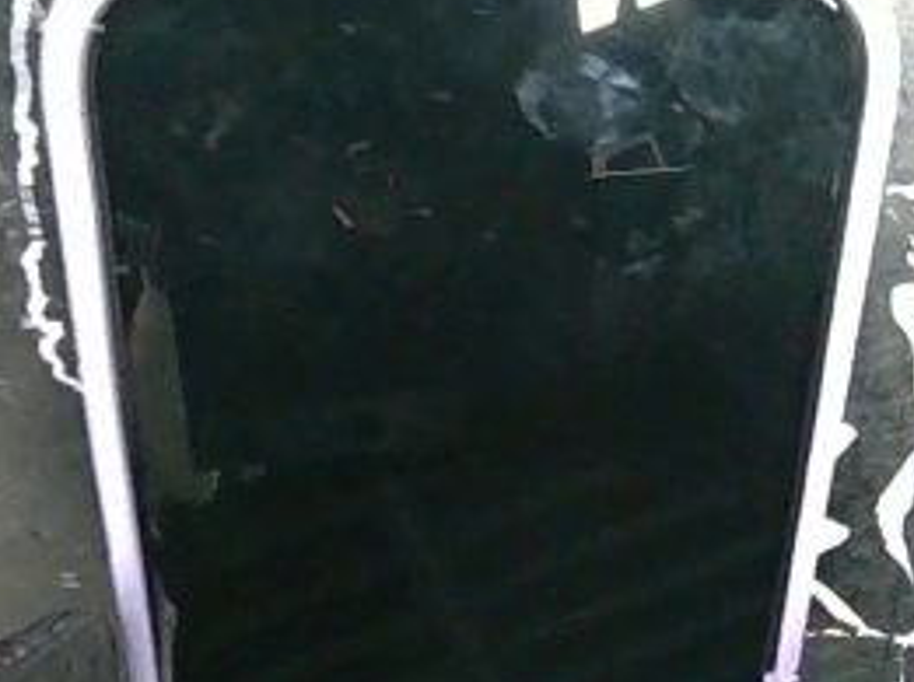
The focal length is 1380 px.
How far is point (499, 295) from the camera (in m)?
0.135
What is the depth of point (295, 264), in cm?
13.0
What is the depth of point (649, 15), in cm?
12.2
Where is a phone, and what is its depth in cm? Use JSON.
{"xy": [467, 204], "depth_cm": 13.0}
